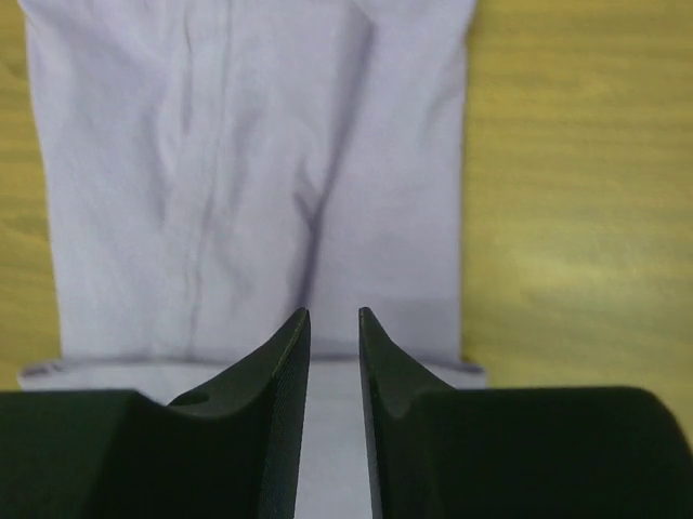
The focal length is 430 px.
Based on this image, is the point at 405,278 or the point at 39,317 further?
the point at 39,317

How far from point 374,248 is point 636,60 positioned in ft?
0.462

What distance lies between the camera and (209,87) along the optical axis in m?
0.224

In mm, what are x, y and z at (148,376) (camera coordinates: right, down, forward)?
(-112, 64, 236)

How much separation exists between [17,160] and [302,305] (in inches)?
7.74

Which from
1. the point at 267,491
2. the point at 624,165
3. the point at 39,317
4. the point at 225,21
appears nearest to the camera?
the point at 267,491

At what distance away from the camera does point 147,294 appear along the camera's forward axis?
0.235 metres

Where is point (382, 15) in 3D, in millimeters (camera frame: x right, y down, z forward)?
(16, -119, 204)

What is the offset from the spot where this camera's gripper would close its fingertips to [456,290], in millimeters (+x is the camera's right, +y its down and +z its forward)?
(56, -6, 51)

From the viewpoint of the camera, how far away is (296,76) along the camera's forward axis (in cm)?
21.4

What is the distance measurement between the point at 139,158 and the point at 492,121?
18.7 cm

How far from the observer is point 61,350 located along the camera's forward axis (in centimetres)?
24.9

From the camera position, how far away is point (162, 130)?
23.0 cm

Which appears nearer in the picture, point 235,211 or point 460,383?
point 460,383

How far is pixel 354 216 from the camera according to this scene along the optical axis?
210 mm

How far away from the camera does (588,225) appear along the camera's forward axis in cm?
18.8

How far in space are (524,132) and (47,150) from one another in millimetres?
263

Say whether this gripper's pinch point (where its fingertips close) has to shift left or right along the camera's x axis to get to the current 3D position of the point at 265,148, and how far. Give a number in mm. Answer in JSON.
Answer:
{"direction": "left", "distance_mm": 37}

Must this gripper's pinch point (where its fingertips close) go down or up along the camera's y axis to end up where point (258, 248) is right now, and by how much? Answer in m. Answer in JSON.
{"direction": "up", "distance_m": 0.027}

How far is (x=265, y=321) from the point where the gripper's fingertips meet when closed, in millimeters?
82

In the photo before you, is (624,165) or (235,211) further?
(235,211)

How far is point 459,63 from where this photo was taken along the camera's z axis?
0.647ft

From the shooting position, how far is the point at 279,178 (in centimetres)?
21.7

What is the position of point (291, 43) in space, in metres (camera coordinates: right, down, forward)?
(-0.029, -0.111, 0.214)

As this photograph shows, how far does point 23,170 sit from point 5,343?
10.6cm

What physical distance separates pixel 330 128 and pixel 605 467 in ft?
0.656

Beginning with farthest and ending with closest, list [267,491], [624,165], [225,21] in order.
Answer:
1. [225,21]
2. [624,165]
3. [267,491]
